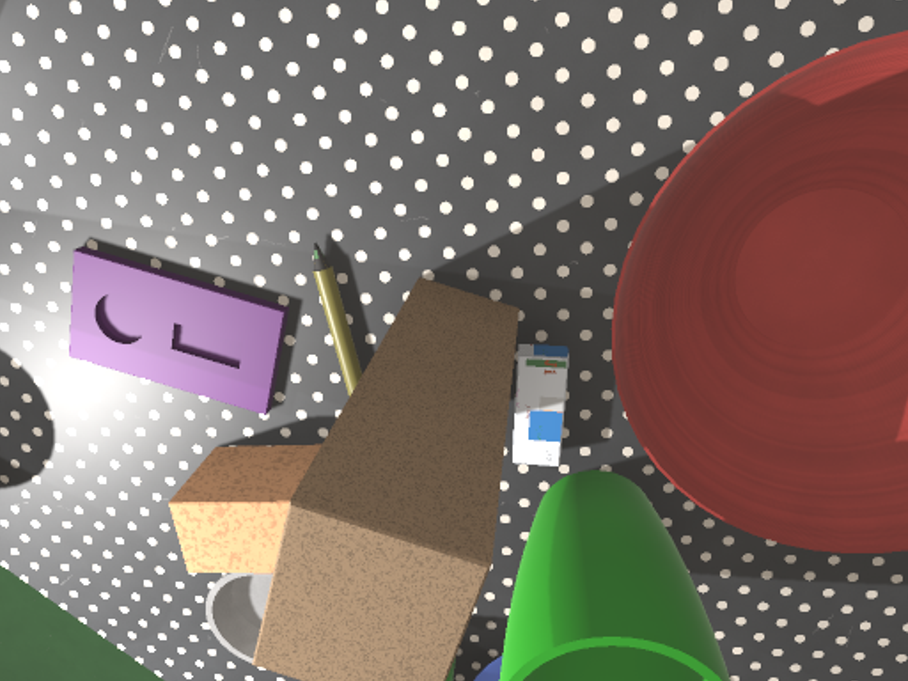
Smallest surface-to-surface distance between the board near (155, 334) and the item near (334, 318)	22 mm
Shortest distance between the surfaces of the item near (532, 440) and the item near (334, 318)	81 mm
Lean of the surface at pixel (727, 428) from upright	41 deg
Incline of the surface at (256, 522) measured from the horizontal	0 deg
